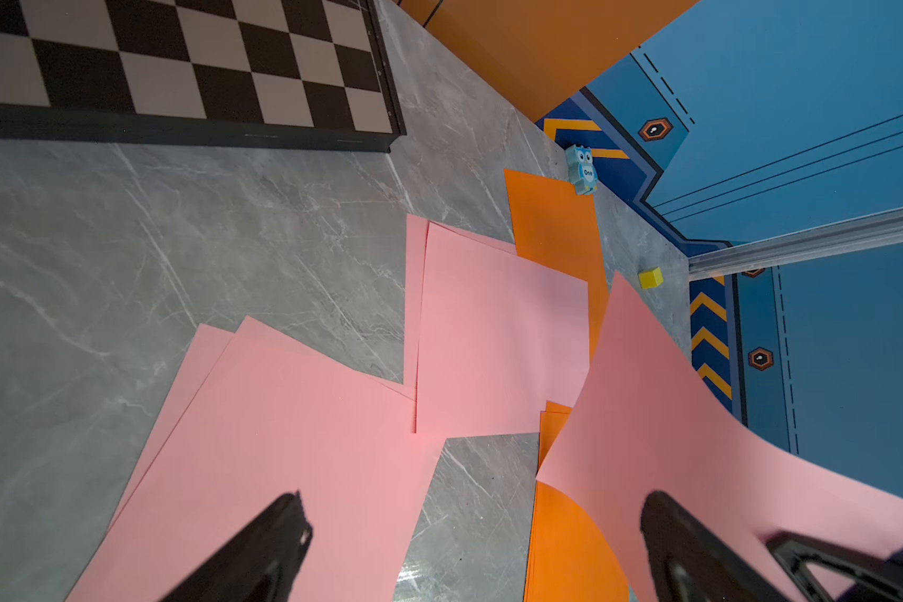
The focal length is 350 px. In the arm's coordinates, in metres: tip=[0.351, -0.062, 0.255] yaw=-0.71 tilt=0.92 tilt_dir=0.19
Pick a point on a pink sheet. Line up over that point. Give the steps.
Pink sheet: pixel (288, 420)
Where the gripper would land: (284, 431)
Offset right in the picture ≈ 0.001 m
Offset up in the picture ≈ 0.008 m
Picture right, in the arm's axes = (cos(yaw), sin(yaw)) = (cos(-0.71), sin(-0.71)) = (0.758, -0.652)
Picture up, in the arm's axes = (-sin(yaw), cos(yaw)) = (0.652, 0.758)
Move = offset right × picture right + offset up × picture up = 0.001 × (0.758, -0.652) + 0.008 × (0.652, 0.758) = (0.006, 0.005) m
New position = tip + move = (0.351, -0.062) + (0.006, 0.005) = (0.357, -0.057) m
Length of the move = √(0.006² + 0.005²) = 0.008 m
Already lined up (within 0.02 m)? 0.008 < 0.02, so yes
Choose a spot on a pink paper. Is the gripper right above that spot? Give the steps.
Pink paper: pixel (502, 311)
Where the gripper would land: (284, 431)
Offset right in the picture ≈ 0.231 m
Offset up in the picture ≈ 0.119 m
Picture right, in the arm's axes = (cos(yaw), sin(yaw)) = (cos(-0.71), sin(-0.71)) = (0.758, -0.652)
Picture up, in the arm's axes = (-sin(yaw), cos(yaw)) = (0.652, 0.758)
Move = offset right × picture right + offset up × picture up = 0.231 × (0.758, -0.652) + 0.119 × (0.652, 0.758) = (0.253, -0.060) m
New position = tip + move = (0.351, -0.062) + (0.253, -0.060) = (0.604, -0.122) m
Length of the move = √(0.253² + (-0.060)²) = 0.260 m
Lined up (within 0.02 m)? 0.260 ≥ 0.02, so no
